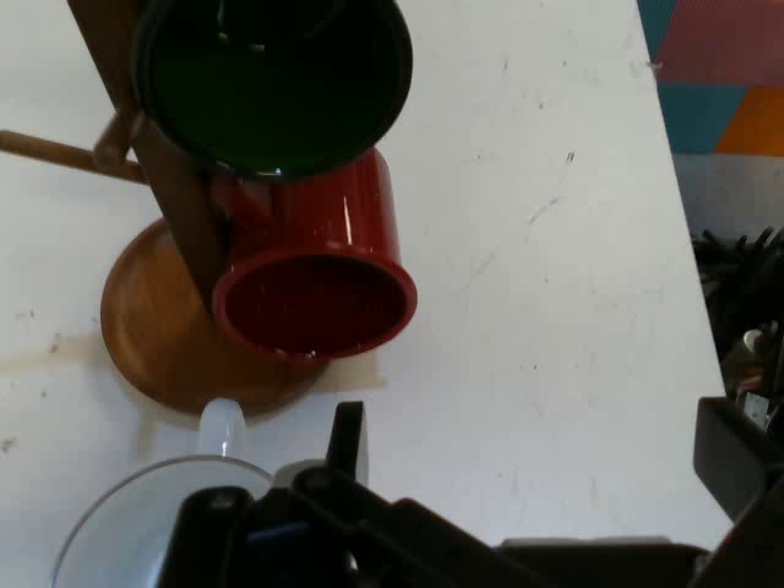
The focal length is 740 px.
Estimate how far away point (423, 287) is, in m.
0.466
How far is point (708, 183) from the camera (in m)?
1.125
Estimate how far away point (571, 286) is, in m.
0.466
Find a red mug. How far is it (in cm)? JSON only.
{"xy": [314, 288], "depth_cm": 41.4}
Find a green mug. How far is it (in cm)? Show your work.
Position in the image: (265, 88)
Edge pixels: (136, 89), (408, 89)
Apparent span = 408 - 136 = 272 px
Physical span ~ 8.9 cm
Depth = focal length * physical span / apparent span = 740 * 8.9 / 272 = 24.2 cm
